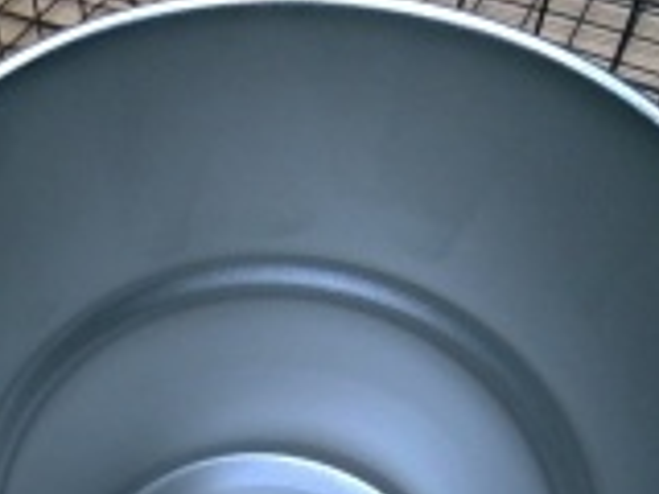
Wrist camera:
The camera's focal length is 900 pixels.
- the steel cup at 319,389 camera range: 11.6 cm
- front-most of the point at 240,475, the point at 158,212: The point at 158,212
- depth at the point at 430,331: 10.7 cm
- estimated depth of the point at 84,426: 10.3 cm
